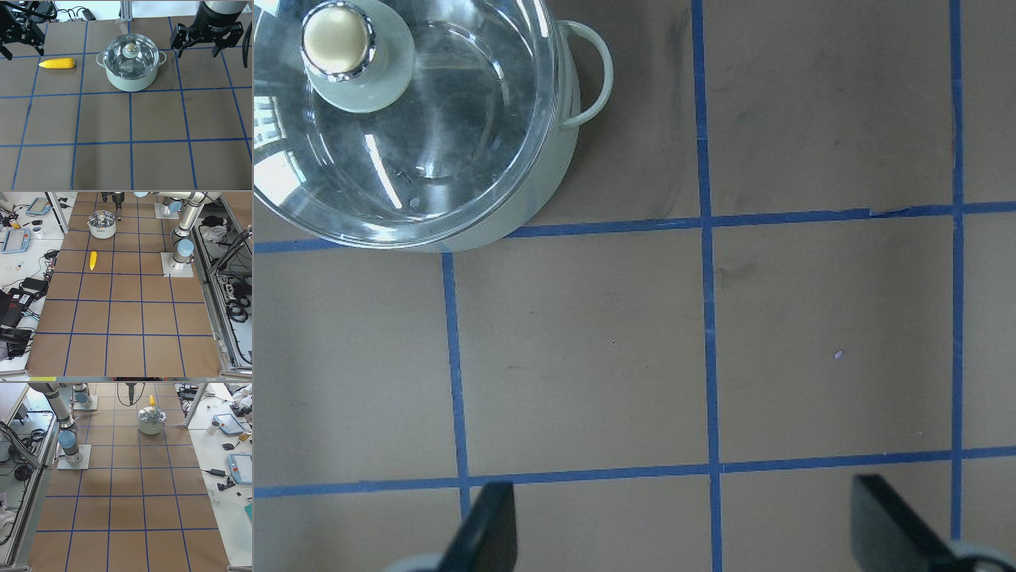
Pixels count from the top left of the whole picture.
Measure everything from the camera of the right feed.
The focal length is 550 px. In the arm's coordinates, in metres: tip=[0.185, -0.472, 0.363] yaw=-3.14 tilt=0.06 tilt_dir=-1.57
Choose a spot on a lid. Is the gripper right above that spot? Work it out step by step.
Lid: at (434, 120)
Spot straight below the gripper: (651, 333)
Gap right in the image ≈ -0.178 m
Gap up in the image ≈ 0.186 m
Image right, in the arm's axes = (cos(yaw), sin(yaw)) = (cos(-3.14), sin(-3.14)) = (-1.000, -0.002)
Image up, in the arm's axes = (-sin(yaw), cos(yaw)) = (0.002, -1.000)
Move = gap right * image right + gap up * image up = -0.178 * (-1.000, -0.002) + 0.186 * (0.002, -1.000) = (0.178, -0.186) m
Target = tip + move = (0.185, -0.472) + (0.178, -0.186) = (0.363, -0.658) m
Distance to move = sqrt(0.178^2 + (-0.186)^2) = 0.257 m
Lined up (within 0.02 m)? 0.257 >= 0.02, so no
